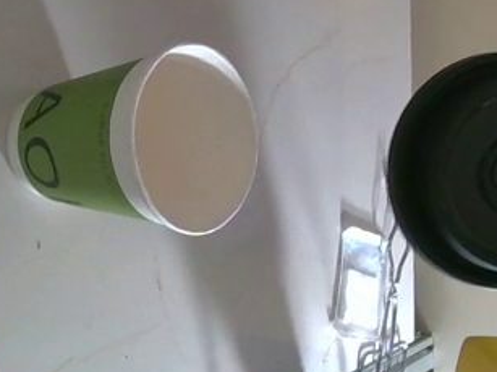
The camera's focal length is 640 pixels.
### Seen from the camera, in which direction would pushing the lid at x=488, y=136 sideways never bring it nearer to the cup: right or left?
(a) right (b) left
a

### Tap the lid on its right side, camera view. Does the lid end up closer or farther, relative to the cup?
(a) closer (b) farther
a

